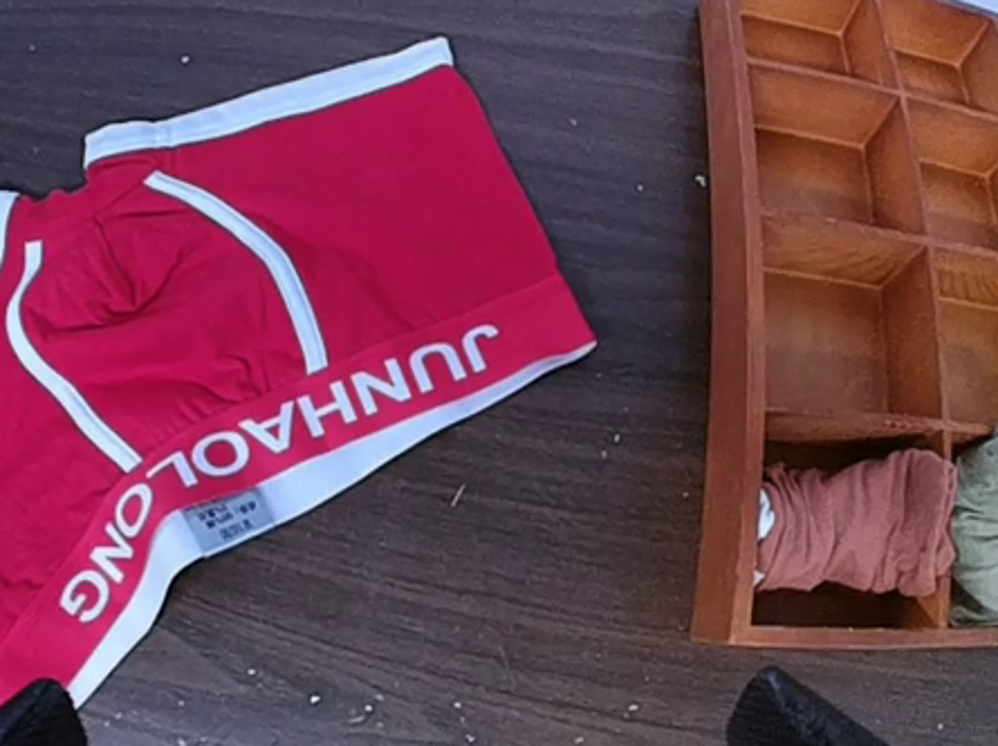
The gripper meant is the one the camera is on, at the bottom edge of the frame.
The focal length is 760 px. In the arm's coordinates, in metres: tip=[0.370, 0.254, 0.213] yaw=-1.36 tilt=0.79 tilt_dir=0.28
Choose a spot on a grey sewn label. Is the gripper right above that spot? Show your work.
Grey sewn label: at (229, 520)
Spot straight below the gripper: (443, 657)
Gap right in the image ≈ -0.083 m
Gap up in the image ≈ 0.055 m
Image right, in the arm's axes = (cos(yaw), sin(yaw)) = (cos(-1.36), sin(-1.36)) = (0.209, -0.978)
Image up, in the arm's axes = (-sin(yaw), cos(yaw)) = (0.978, 0.209)
Move = gap right × image right + gap up × image up = -0.083 × (0.209, -0.978) + 0.055 × (0.978, 0.209) = (0.036, 0.093) m
New position = tip + move = (0.370, 0.254) + (0.036, 0.093) = (0.406, 0.347) m
Distance to move = √(0.036² + 0.093²) = 0.100 m
Lined up (within 0.02 m)? 0.100 ≥ 0.02, so no
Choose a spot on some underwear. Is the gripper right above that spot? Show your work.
Underwear: at (292, 278)
Spot straight below the gripper: (443, 657)
Gap right in the image ≈ -0.061 m
Gap up in the image ≈ 0.162 m
Image right, in the arm's axes = (cos(yaw), sin(yaw)) = (cos(-1.36), sin(-1.36)) = (0.209, -0.978)
Image up, in the arm's axes = (-sin(yaw), cos(yaw)) = (0.978, 0.209)
Move = gap right × image right + gap up × image up = -0.061 × (0.209, -0.978) + 0.162 × (0.978, 0.209) = (0.146, 0.094) m
New position = tip + move = (0.370, 0.254) + (0.146, 0.094) = (0.516, 0.348) m
Distance to move = √(0.146² + 0.094²) = 0.174 m
Lined up (within 0.02 m)? 0.174 ≥ 0.02, so no
